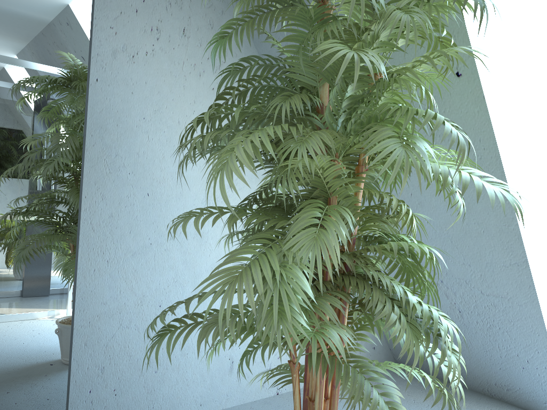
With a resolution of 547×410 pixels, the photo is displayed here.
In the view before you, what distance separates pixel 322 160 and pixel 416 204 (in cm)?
137

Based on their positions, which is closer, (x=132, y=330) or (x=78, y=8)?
(x=78, y=8)

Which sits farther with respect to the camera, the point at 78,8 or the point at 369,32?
the point at 78,8

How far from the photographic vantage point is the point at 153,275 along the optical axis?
7.11ft

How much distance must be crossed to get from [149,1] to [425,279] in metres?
1.67

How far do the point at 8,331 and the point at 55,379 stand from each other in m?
0.28

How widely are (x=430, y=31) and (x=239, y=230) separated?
1471 millimetres

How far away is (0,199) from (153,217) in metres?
0.61

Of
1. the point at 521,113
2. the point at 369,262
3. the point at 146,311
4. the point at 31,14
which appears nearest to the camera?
the point at 369,262

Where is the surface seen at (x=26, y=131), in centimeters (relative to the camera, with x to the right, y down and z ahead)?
(-95, -28, 183)

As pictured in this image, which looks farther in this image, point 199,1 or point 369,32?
point 199,1

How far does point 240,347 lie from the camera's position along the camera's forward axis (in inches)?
98.2

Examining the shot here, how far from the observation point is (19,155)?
182cm

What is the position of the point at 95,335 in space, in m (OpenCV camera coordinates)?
(-0.75, 0.55, 2.01)

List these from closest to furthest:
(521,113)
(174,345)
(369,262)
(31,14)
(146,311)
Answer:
1. (174,345)
2. (369,262)
3. (31,14)
4. (521,113)
5. (146,311)

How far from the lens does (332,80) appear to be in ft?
5.18

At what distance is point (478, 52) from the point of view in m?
1.09

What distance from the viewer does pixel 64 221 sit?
1930 millimetres

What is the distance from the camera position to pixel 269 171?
1502mm

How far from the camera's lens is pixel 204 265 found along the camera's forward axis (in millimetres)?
2340

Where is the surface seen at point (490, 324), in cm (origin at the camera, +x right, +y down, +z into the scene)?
(114, 63, 249)

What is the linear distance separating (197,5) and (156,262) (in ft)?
4.05

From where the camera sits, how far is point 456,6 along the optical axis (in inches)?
65.9
